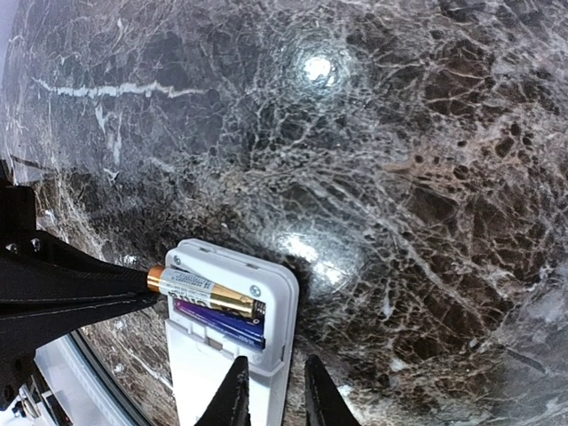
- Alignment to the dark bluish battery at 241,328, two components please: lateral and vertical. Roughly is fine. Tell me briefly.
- It needs 12 mm to the left and 9 mm up.
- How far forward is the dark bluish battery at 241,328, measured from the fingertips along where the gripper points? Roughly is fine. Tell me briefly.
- 11 mm from the fingertips.
